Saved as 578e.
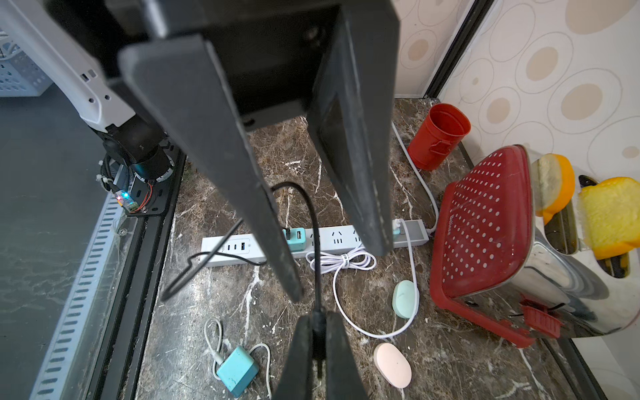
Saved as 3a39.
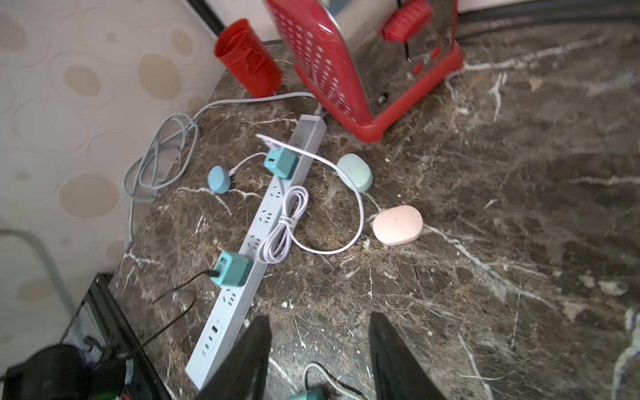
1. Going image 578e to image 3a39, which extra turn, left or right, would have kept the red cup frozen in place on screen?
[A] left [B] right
A
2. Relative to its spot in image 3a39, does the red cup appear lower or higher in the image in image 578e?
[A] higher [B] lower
B
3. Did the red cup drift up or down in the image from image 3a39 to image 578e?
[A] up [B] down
B
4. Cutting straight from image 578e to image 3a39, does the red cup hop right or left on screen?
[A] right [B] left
B
